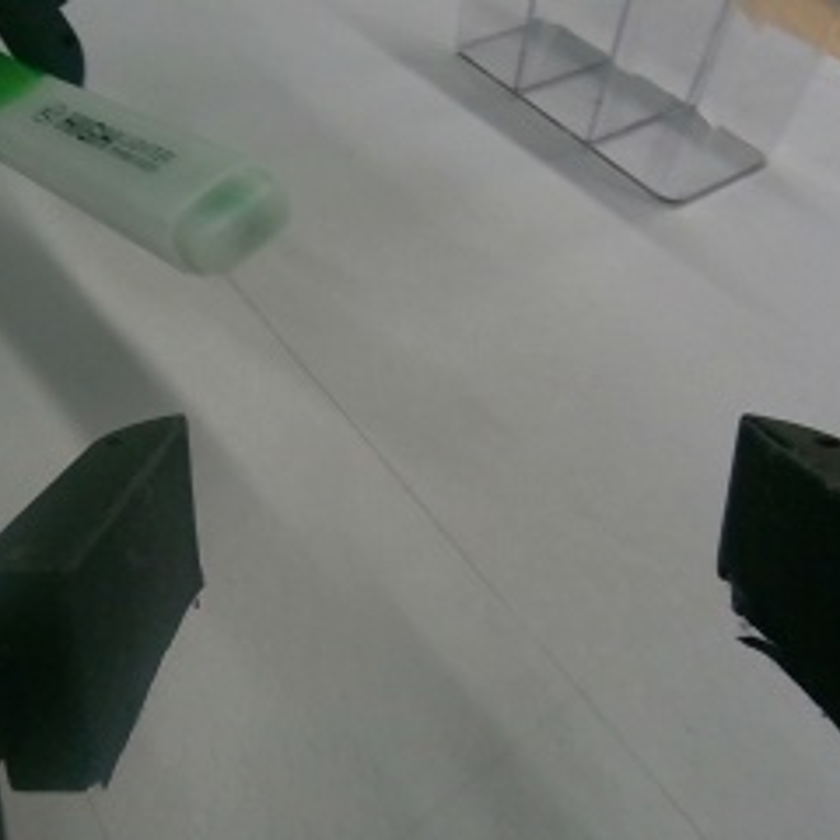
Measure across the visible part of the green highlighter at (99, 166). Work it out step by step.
Actual size ≈ 2.3 cm
Edges: (80, 206), (129, 109)
Apparent size = √((129 - 80)² + (206 - 109)²) = 109 px
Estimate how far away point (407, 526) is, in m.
0.186
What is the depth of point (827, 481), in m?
0.081
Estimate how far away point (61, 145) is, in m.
0.156
